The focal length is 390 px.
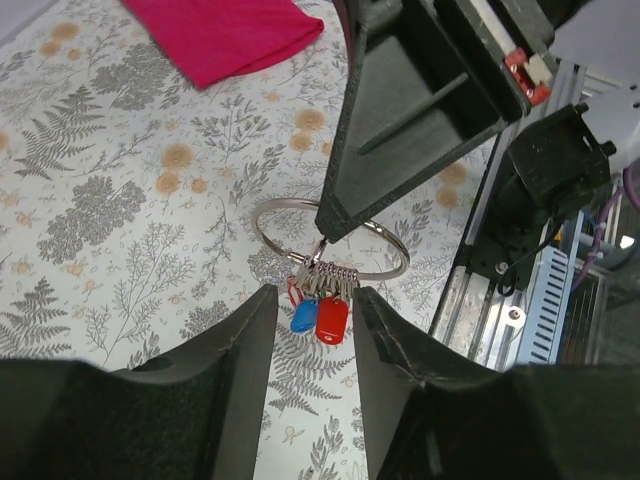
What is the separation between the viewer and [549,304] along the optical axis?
1.444 feet

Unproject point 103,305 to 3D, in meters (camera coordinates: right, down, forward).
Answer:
(-0.234, 0.064, 0.413)

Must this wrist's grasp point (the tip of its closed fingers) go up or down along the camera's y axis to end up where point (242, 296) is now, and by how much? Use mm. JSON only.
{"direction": "down", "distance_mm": 37}

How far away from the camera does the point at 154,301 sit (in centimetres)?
41.8

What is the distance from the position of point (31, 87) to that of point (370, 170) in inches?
23.52

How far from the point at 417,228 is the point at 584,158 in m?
0.184

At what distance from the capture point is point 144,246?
17.45 inches

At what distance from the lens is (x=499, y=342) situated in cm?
41.9

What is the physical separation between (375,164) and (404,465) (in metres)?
0.111

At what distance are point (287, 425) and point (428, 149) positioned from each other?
31.5 cm

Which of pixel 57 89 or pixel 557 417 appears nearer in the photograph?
pixel 557 417

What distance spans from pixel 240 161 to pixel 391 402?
463 millimetres

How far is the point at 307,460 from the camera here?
0.363 meters

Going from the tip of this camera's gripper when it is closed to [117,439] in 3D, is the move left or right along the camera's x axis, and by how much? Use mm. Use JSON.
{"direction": "left", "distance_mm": 18}

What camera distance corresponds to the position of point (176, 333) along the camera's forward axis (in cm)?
40.5

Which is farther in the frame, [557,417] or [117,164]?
[117,164]

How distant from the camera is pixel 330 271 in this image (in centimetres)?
22.6

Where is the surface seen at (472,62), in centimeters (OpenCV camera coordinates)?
(5.4, -6.6, 13.8)

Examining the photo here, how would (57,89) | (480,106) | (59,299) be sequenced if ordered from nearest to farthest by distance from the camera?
(480,106), (59,299), (57,89)

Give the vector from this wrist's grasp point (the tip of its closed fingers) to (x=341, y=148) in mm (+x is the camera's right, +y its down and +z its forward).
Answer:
(11, -57, 4)

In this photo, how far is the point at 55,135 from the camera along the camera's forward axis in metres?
0.501

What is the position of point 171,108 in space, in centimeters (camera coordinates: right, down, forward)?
(-20.7, -18.7, 52.8)

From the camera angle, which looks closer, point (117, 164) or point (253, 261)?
point (253, 261)

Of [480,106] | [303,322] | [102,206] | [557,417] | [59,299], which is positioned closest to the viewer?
[557,417]

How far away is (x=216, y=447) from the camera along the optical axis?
0.065 metres

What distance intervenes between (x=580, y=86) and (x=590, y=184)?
32.4 centimetres

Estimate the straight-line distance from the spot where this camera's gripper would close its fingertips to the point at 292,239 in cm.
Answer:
31.0
